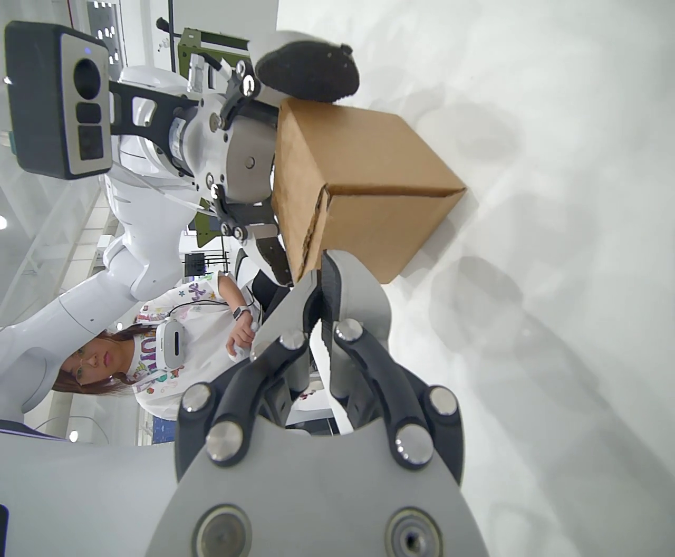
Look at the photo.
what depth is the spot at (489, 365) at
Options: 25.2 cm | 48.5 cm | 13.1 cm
13.1 cm
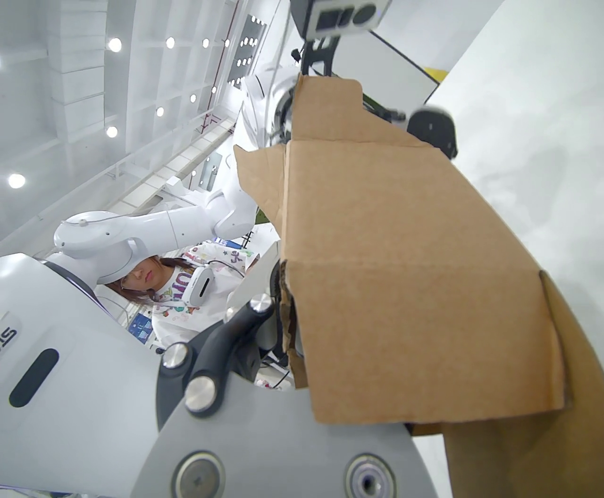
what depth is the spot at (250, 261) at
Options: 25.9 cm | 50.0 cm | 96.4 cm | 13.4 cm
96.4 cm
